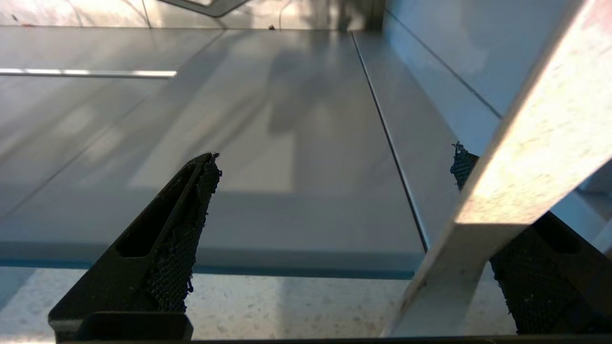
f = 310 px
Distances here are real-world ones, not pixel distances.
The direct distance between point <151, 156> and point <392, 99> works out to 11 in.
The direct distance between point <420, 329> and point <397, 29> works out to 22 in.
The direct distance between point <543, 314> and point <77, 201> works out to 11 in.
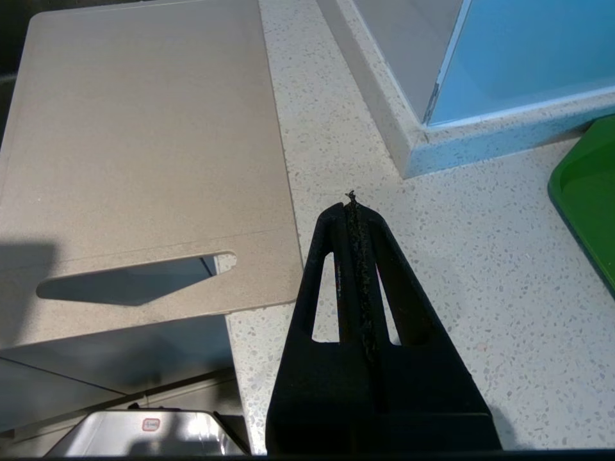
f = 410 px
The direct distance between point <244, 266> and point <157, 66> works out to 10 in.
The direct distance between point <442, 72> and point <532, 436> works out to 10 in.
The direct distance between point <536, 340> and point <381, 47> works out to 11 in.
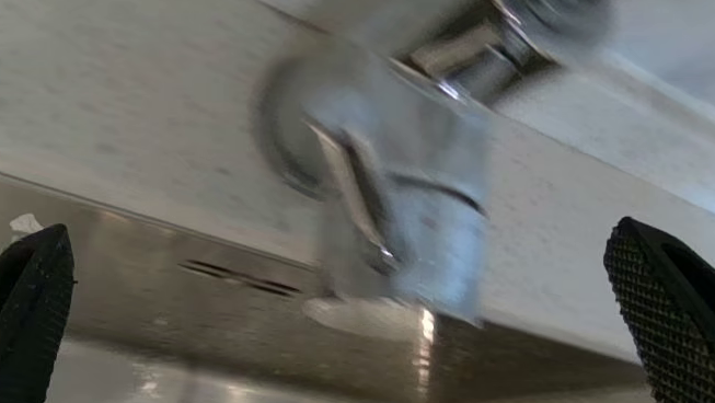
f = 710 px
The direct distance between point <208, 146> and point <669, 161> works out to 9 in.
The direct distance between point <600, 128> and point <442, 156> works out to 6 in.
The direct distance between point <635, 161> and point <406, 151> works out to 8 in.
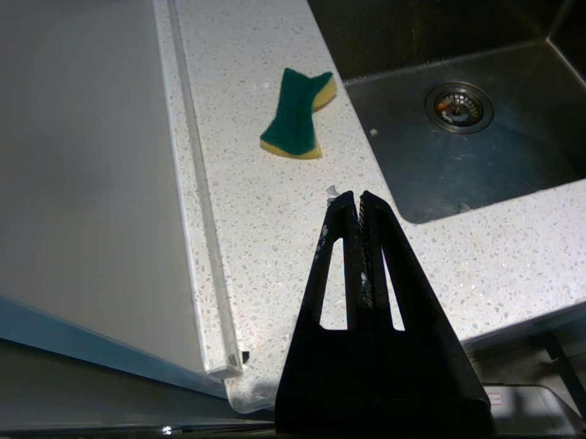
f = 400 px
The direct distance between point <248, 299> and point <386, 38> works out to 18 in.
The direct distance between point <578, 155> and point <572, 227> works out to 14 in.
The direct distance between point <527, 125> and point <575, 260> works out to 14 in.
